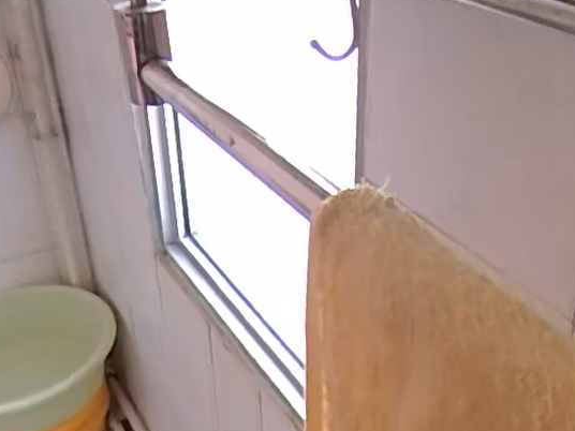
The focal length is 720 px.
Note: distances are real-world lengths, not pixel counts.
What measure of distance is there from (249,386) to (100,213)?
0.49 metres

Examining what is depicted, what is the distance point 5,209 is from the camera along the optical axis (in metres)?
1.41

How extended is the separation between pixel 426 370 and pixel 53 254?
1.42 metres

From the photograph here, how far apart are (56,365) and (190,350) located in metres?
0.31

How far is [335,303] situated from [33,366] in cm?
142.8

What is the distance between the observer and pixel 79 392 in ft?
4.30

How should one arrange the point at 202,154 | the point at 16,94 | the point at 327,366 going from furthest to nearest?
the point at 16,94 → the point at 202,154 → the point at 327,366

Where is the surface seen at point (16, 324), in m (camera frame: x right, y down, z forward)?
(-0.541, 0.220, 1.528)

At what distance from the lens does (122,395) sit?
1591 mm

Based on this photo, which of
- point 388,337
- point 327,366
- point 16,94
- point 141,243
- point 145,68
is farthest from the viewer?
point 141,243

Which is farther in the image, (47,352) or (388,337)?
(47,352)

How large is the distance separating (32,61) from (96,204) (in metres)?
0.32

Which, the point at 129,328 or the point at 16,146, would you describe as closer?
the point at 16,146

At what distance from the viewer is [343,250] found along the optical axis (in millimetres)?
211

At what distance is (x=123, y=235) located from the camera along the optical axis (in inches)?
58.65

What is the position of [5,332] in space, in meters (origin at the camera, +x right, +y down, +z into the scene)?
(-0.560, 0.236, 1.524)

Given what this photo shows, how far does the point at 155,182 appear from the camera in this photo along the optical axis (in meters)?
1.08

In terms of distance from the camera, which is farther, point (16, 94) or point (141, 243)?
point (141, 243)

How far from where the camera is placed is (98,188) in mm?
1460

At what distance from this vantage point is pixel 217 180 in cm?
101.2

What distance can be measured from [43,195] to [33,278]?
183 mm

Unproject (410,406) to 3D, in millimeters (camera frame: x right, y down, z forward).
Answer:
(33, 52, 192)

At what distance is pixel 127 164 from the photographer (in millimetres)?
1406
